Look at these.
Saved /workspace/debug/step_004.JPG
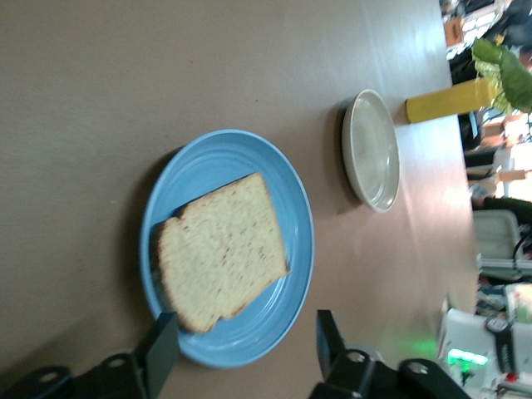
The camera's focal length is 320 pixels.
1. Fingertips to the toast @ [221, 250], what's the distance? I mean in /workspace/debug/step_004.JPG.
Roughly 10.7 centimeters.
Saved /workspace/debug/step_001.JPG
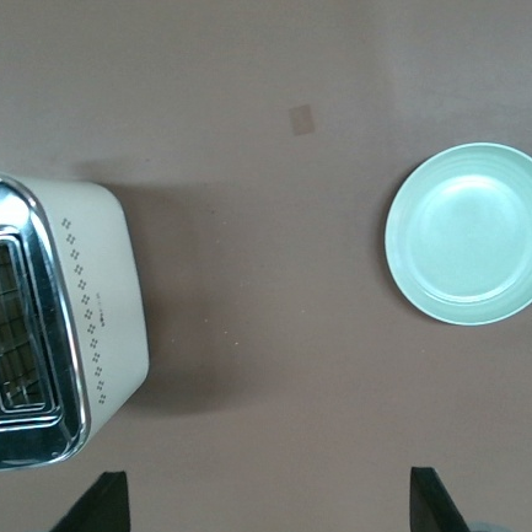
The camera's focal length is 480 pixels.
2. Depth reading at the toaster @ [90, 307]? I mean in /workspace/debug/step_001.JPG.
The toaster @ [90, 307] sits about 41.8 centimeters away.
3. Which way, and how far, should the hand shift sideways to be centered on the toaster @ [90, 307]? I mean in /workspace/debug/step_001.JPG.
Something like 17.7 centimeters left.
